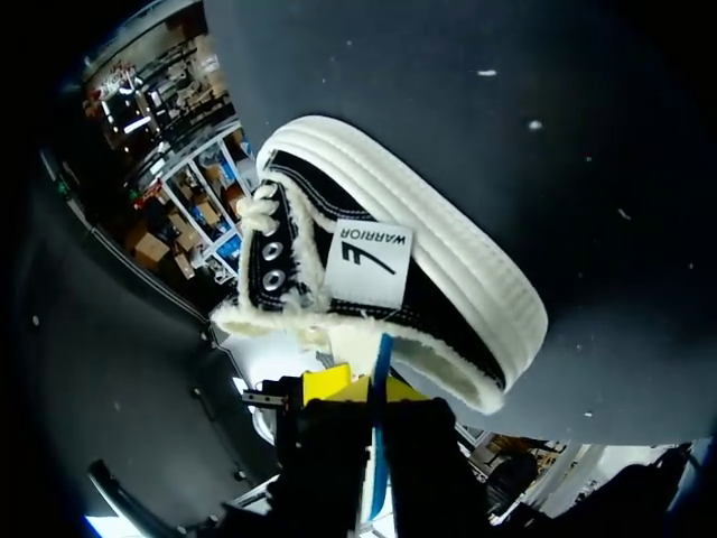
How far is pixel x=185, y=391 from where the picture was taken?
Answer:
270.2cm
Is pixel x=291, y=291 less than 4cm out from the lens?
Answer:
no
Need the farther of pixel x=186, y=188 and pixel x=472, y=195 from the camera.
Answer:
pixel x=186, y=188
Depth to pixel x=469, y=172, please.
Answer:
8.2cm
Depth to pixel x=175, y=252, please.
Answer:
225.9cm
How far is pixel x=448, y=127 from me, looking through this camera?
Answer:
7.4cm
